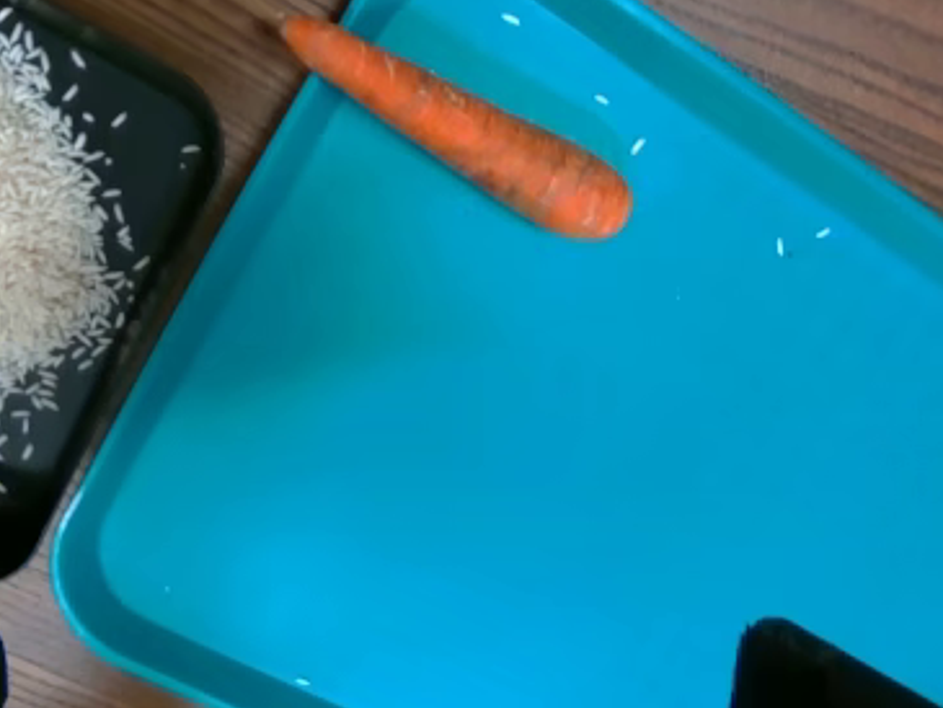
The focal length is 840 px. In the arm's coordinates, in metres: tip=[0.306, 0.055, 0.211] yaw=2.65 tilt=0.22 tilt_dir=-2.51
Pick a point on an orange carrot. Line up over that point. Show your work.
Orange carrot: pixel (533, 169)
Where the gripper would land: (312, 296)
Offset right in the image ≈ 0.070 m
Offset up in the image ≈ 0.047 m
Image right, in the arm's axes = (cos(yaw), sin(yaw)) = (cos(2.65), sin(2.65)) = (-0.882, 0.472)
Image up, in the arm's axes = (-sin(yaw), cos(yaw)) = (-0.472, -0.882)
Move = offset right · image right + offset up · image up = 0.070 · (-0.882, 0.472) + 0.047 · (-0.472, -0.882) = (-0.084, -0.008) m
Goal = tip + move = (0.306, 0.055) + (-0.084, -0.008) = (0.222, 0.047) m
Distance to move = √((-0.084)² + (-0.008)²) = 0.084 m
Lined up already (within 0.02 m)? 0.084 ≥ 0.02, so no
